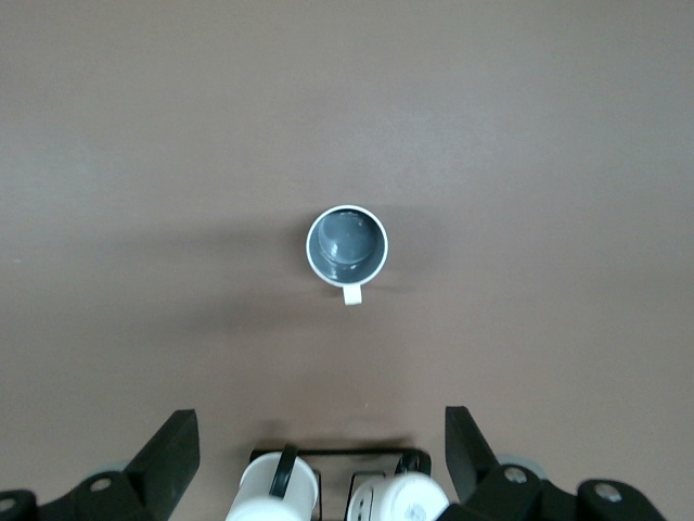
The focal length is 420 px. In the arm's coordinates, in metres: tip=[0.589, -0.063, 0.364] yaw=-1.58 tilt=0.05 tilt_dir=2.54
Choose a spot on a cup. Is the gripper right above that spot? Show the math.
Cup: at (347, 242)
Going straight down, the gripper lands at: (345, 266)
Offset right in the picture: about 0.003 m
Offset up in the picture: about 0.027 m
Picture right, in the arm's axes = (cos(yaw), sin(yaw)) = (cos(-1.58), sin(-1.58)) = (-0.009, -1.000)
Picture up, in the arm's axes = (-sin(yaw), cos(yaw)) = (1.000, -0.009)
Move = offset right * picture right + offset up * picture up = 0.003 * (-0.009, -1.000) + 0.027 * (1.000, -0.009) = (0.027, -0.003) m
Target = tip + move = (0.589, -0.063) + (0.027, -0.003) = (0.616, -0.066) m
Distance to move = sqrt(0.027^2 + (-0.003)^2) = 0.027 m
Lined up (within 0.02 m)? 0.027 >= 0.02, so no
